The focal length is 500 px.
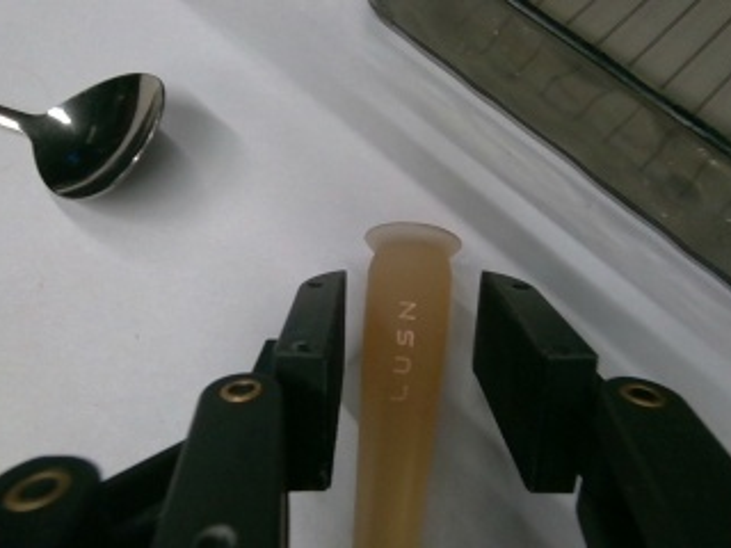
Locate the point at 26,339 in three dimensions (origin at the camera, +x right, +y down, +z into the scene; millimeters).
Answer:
(-80, 15, 116)

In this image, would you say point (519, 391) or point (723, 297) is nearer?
point (519, 391)

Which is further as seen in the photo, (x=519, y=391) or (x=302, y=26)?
(x=302, y=26)

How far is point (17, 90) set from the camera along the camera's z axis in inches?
5.56

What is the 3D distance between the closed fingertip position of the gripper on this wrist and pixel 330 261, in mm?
20

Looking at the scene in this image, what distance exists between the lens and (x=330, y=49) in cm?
13.9

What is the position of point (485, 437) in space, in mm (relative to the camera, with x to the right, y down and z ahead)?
(25, 34, 103)

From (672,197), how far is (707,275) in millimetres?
20

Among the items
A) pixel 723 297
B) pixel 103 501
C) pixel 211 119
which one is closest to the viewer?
pixel 103 501

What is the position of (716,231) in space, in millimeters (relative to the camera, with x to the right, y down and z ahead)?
(73, -9, 103)

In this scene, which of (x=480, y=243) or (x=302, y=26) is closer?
(x=480, y=243)

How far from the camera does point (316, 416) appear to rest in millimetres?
68

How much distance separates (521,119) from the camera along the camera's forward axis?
0.125 m

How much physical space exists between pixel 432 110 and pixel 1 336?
12.0 cm

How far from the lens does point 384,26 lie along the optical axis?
5.54 inches

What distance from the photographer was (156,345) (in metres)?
0.113

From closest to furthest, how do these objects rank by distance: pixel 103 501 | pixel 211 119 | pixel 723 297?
1. pixel 103 501
2. pixel 723 297
3. pixel 211 119

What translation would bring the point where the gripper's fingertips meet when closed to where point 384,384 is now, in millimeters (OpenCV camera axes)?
(-5, 11, -32)

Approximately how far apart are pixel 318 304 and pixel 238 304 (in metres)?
0.041

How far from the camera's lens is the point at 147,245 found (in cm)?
12.2

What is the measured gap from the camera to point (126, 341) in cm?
11.4

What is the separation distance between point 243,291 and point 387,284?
1.75 inches

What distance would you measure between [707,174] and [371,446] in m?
0.082

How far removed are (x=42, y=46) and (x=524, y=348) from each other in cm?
16.1

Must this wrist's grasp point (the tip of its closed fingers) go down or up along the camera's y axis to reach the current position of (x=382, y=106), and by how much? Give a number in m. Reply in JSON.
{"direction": "up", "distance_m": 0.051}

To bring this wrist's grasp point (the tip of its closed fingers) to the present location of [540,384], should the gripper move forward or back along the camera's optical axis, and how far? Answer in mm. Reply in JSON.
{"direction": "back", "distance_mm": 45}

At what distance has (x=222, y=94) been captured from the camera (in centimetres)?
13.6
